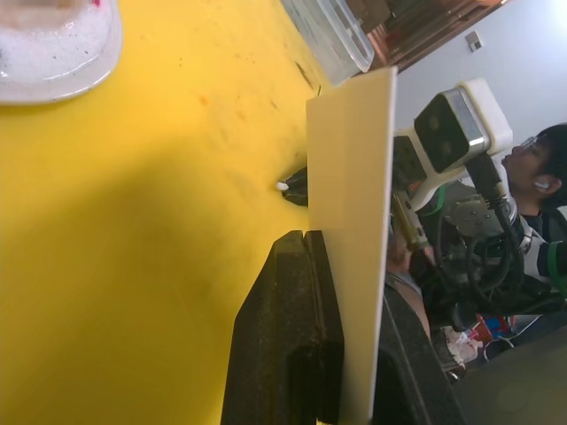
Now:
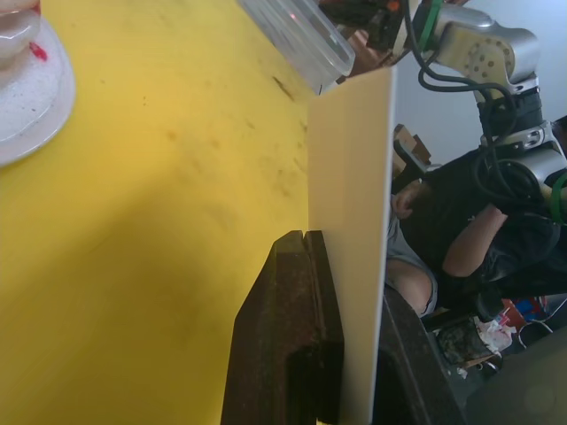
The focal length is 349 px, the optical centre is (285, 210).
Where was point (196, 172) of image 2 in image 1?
[222, 140]
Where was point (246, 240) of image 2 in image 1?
[263, 213]
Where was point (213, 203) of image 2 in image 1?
[236, 172]
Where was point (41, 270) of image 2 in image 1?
[83, 207]
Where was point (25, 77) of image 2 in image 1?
[82, 18]
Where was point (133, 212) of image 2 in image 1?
[165, 167]
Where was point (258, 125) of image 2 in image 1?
[279, 106]
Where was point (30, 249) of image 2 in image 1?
[74, 185]
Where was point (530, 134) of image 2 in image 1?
moved
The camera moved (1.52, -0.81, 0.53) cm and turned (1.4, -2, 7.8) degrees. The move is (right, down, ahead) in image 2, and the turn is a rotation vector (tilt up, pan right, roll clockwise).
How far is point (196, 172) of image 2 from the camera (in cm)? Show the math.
Same point in image 1: (222, 140)
Lens distortion: small
With the camera's turn undone = (222, 140) rotated by (-1.4, 2, -7.8) degrees = (226, 157)
Shift in x = 226 - 196 = 30 px
Pixels from centre = 226 - 285 = -59 px
Depth = (focal length * move right - pixels from centre * move ahead) / shift = (349 * 1.52 - (-59) * 0.53) / 30 = (530.48 - (-31.27)) / 30 = 561.75 / 30 = 18.7 cm
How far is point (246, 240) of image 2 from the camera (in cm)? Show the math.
Same point in image 1: (263, 213)
Lens distortion: small
With the camera's turn undone = (263, 213) rotated by (-1.4, 2, -7.8) degrees = (276, 224)
Shift in x = 276 - 246 = 30 px
Pixels from centre = 276 - 285 = -9 px
Depth = (focal length * move right - pixels from centre * move ahead) / shift = (349 * 1.52 - (-9) * 0.53) / 30 = (530.48 - (-4.77)) / 30 = 535.25 / 30 = 17.8 cm
